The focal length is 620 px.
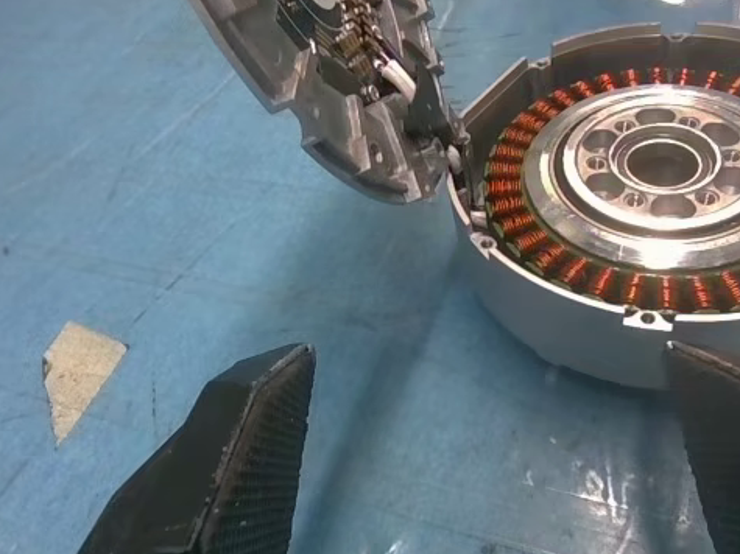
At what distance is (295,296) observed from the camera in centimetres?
16.0

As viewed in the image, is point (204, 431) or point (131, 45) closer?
point (204, 431)

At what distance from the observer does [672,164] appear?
0.135 meters

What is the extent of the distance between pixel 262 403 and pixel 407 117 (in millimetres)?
71

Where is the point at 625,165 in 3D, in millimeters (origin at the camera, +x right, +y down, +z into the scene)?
(56, -25, 132)

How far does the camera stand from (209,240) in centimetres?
18.2

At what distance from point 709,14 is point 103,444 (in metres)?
0.236

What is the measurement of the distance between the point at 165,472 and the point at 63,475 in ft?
0.310

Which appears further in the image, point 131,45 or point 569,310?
point 131,45

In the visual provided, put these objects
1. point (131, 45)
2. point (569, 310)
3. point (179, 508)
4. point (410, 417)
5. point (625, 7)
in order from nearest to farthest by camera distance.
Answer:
point (179, 508)
point (569, 310)
point (410, 417)
point (625, 7)
point (131, 45)

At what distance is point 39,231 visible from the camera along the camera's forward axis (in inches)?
7.98

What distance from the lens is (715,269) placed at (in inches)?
4.41

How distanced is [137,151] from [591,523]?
0.611 ft

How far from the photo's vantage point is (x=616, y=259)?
0.117m

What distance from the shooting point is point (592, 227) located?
4.86 inches

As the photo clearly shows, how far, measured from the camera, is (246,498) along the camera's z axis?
0.230 feet

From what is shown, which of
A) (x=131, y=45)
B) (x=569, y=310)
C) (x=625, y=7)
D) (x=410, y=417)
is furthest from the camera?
(x=131, y=45)

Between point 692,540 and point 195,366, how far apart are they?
0.380 feet

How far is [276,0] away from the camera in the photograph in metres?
0.098

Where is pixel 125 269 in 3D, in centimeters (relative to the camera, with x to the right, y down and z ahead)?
(-6.9, -0.2, 18.1)

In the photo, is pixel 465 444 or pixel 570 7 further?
pixel 570 7

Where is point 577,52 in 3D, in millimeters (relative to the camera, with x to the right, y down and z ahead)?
(52, -57, 153)

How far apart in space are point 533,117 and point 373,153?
0.203 ft
